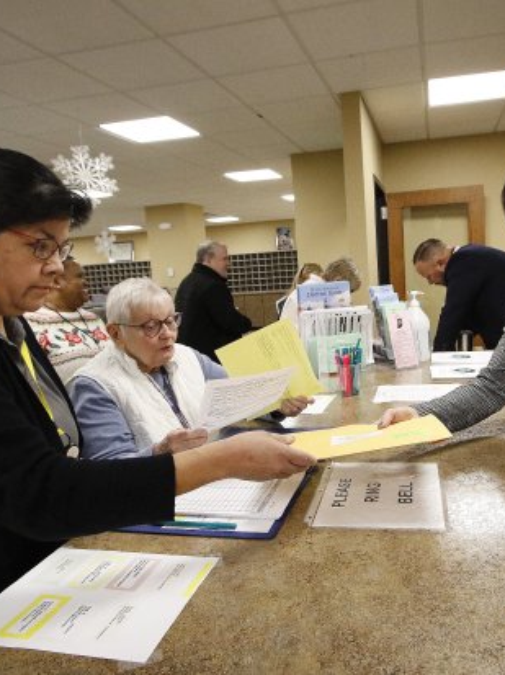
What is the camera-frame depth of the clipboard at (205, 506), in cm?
82.2
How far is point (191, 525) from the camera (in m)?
0.846
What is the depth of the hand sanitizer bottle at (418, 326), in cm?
234.6
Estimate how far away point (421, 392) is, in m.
1.701
